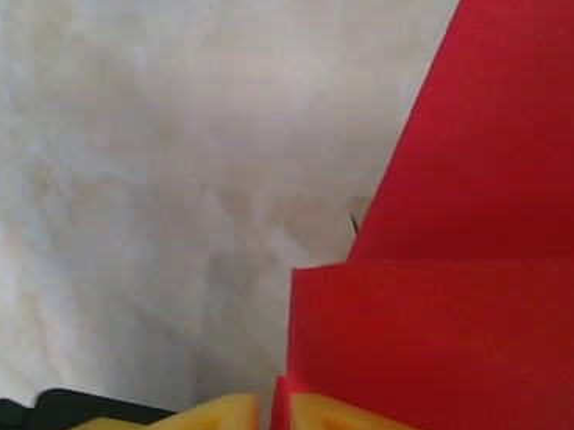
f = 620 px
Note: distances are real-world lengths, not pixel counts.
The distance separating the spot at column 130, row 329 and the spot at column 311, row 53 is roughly 0.101 m.
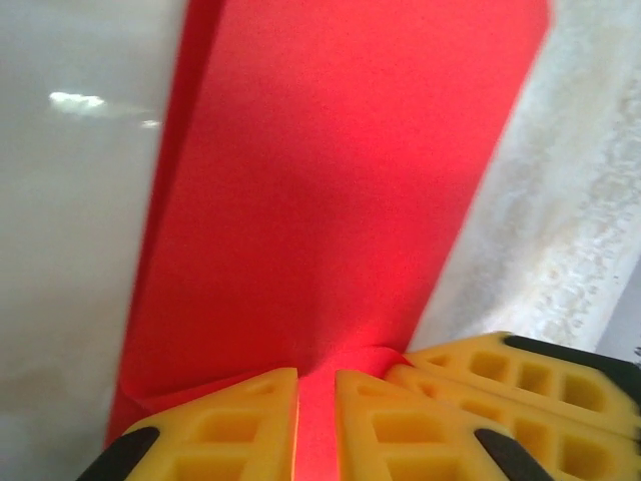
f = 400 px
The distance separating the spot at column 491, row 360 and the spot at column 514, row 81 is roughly 0.081 m.
